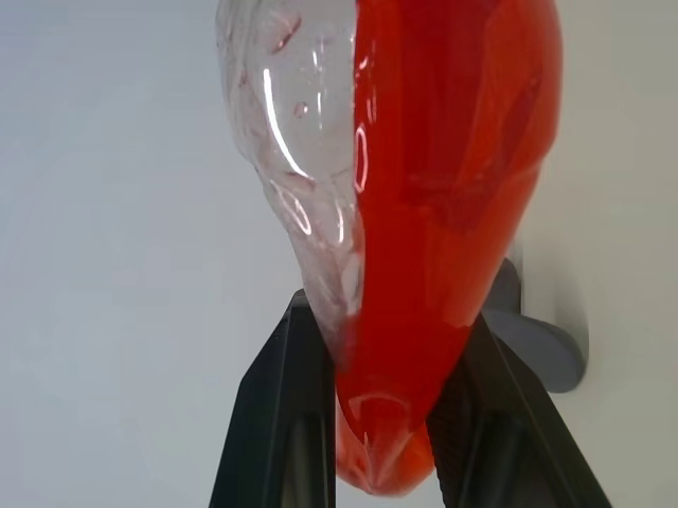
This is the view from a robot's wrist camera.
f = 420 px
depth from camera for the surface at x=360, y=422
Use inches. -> Depth: 2.8 in.
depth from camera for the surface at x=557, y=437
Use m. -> I'd estimate 0.060 m.
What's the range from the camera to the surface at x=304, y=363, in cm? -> Roughly 6.3 cm from the viewpoint.
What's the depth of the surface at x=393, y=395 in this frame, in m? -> Approximately 0.067 m.
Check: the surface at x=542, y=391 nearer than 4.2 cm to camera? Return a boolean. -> false
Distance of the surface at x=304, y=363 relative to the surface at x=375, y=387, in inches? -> Best guess: 0.5 in.
